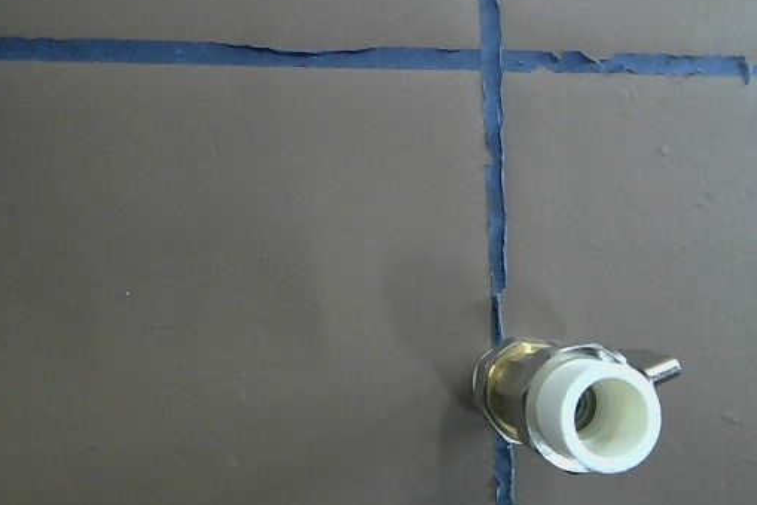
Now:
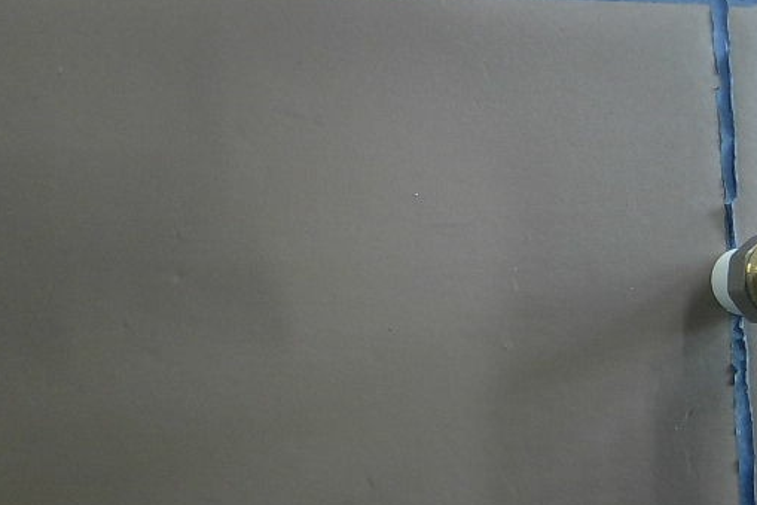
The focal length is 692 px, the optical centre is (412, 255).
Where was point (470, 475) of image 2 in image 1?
out of view
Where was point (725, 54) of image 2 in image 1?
[496, 127]
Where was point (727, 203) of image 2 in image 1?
[494, 294]
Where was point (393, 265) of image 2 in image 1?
[97, 374]
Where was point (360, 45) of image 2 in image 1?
[66, 123]
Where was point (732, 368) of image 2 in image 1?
[494, 481]
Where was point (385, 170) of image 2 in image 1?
[91, 266]
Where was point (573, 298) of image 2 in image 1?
[310, 406]
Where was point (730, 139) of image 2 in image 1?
[500, 222]
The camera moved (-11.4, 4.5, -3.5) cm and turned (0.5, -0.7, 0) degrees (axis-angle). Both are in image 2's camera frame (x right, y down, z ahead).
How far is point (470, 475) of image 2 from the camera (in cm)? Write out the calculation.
Match in image 1: out of view, so can't triangulate
Depth by eye ≈ 30.9 cm
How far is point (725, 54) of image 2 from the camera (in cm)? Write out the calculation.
Match in image 1: (496, 127)
Lens distortion: small
With the camera's turn undone = (496, 127) rotated by (-0.5, 0.7, 0) degrees = (504, 133)
Disparity in x = 504 - 725 = -221 px
Pixels from centre = 504 - 412 = 92 px
Depth = (focal length · move right - pixels from centre · move ahead) / disparity = (692 · (-11.4) - 92 · (-3.5)) / (-221) = (-7888.8 - (-322)) / (-221) = -7566.8 / (-221) = 34.2 cm
